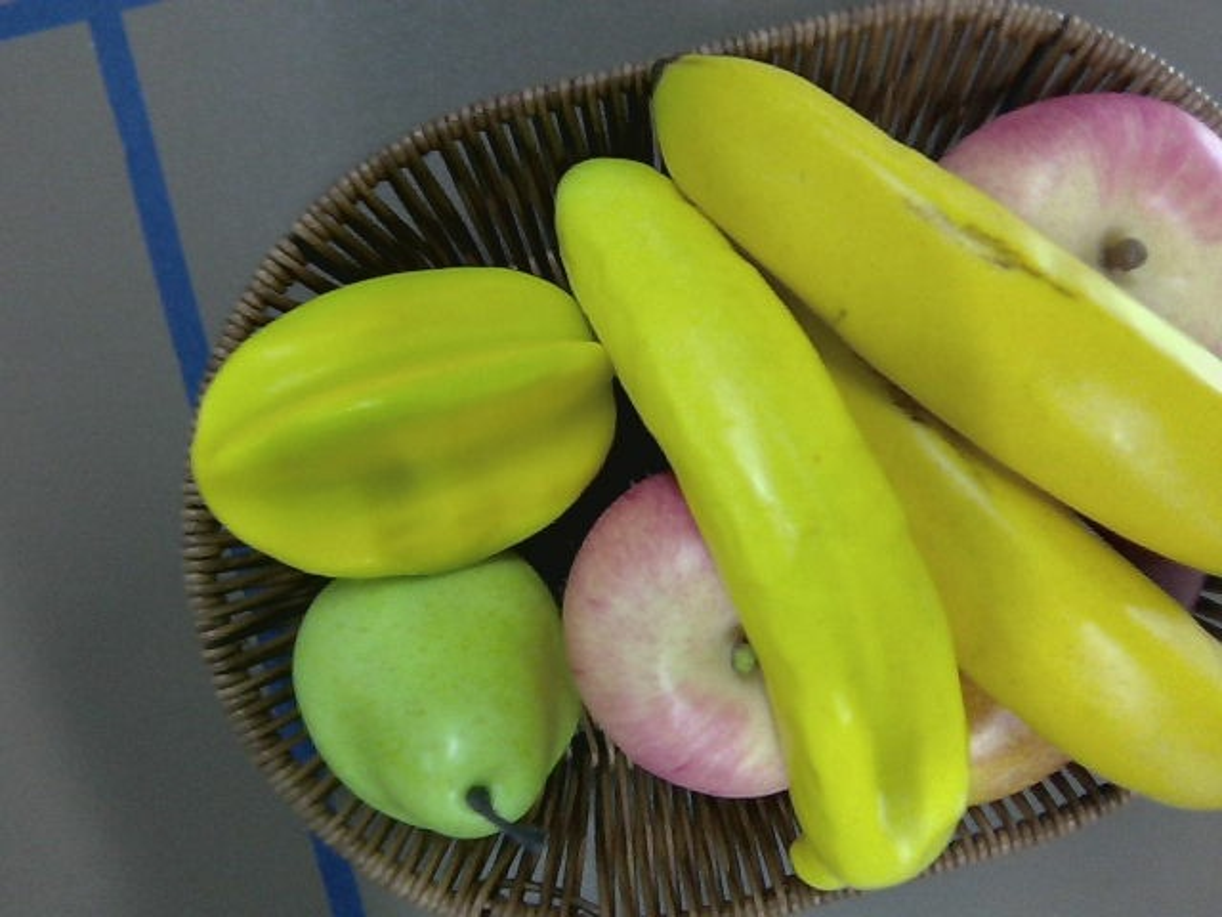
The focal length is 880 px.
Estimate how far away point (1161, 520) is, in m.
0.17
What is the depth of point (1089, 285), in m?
0.17
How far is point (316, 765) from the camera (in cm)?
23.9
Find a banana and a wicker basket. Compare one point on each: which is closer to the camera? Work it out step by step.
Banana: pixel (1012, 339), depth ≈ 16.9 cm
Wicker basket: pixel (455, 191), depth ≈ 24.8 cm
Comparison: 16.9 < 24.8
Closer: banana
